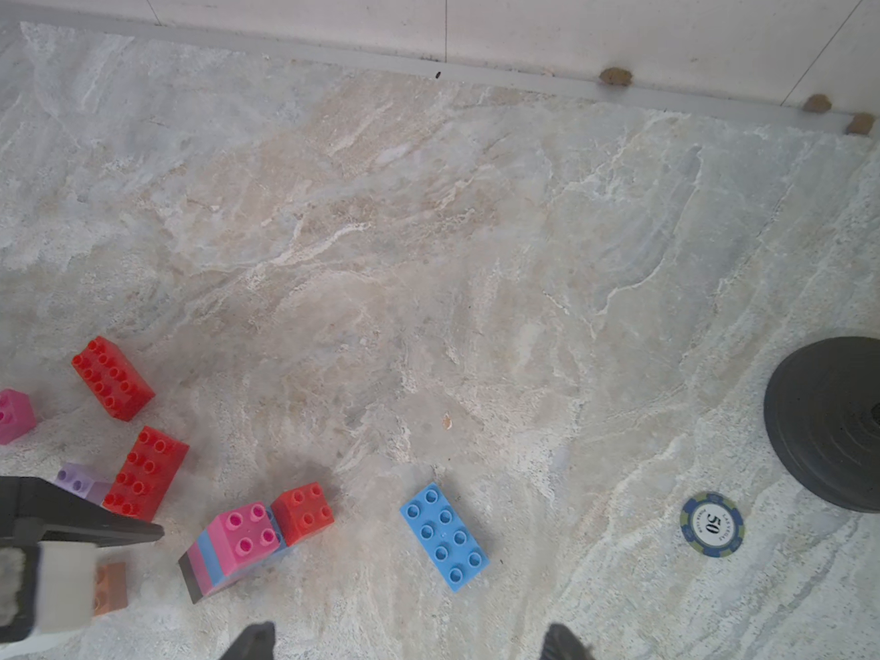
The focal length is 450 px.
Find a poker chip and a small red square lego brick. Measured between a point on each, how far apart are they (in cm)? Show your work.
Poker chip: pixel (710, 515), depth ≈ 31.3 cm
Small red square lego brick: pixel (103, 367), depth ≈ 37.6 cm
Difference across the image ≈ 47.4 cm
Depth difference = 37.6 - 31.3 = 6.3 cm
Total distance = √(difference across the image² + depth difference²) = √(47.4² + 6.3²) = 47.8 cm
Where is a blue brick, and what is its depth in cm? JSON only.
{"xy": [455, 554], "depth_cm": 30.9}
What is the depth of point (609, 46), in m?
0.403
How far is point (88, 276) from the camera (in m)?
0.425
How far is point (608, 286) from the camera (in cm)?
36.6
